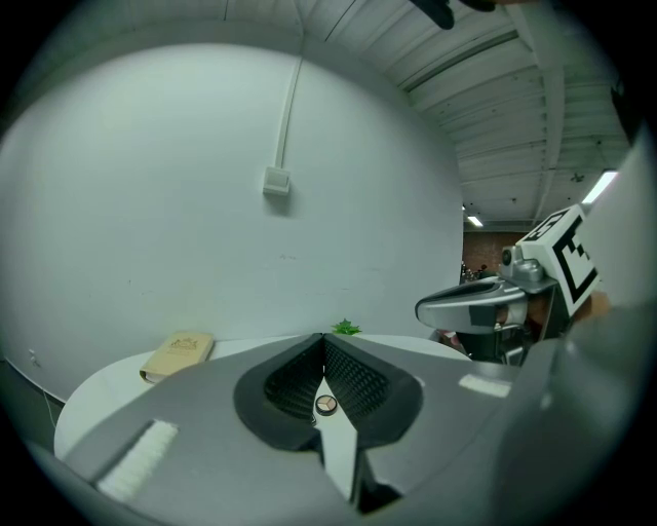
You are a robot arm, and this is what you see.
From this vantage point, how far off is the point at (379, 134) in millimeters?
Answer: 734 millimeters
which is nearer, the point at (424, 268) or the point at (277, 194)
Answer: the point at (277, 194)
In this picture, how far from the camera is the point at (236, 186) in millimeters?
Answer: 459 millimeters
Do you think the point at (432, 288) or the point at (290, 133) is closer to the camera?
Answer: the point at (290, 133)
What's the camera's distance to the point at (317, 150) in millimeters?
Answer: 575 millimeters
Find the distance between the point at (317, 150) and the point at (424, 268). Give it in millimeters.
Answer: 1039 millimeters
